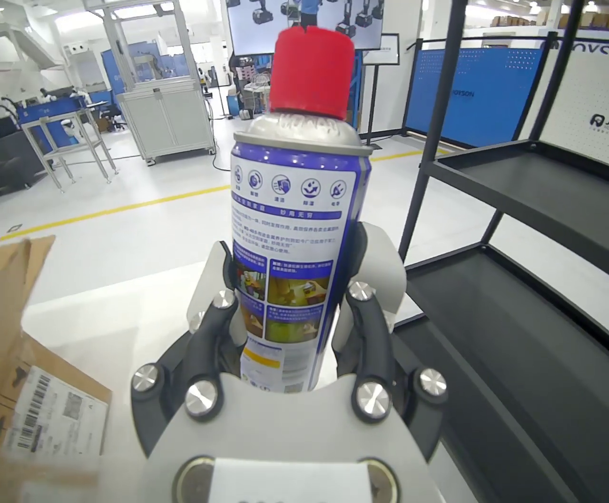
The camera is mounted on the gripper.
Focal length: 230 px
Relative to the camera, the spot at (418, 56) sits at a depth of 2.61 m.
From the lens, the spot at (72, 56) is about 3.47 m away.
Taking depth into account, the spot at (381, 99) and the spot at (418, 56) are 0.62 m apart.
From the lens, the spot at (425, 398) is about 0.06 m away.
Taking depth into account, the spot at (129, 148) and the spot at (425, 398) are 4.86 m apart.
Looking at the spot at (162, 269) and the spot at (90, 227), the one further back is the spot at (90, 227).
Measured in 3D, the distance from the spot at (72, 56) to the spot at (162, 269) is 5.01 m.
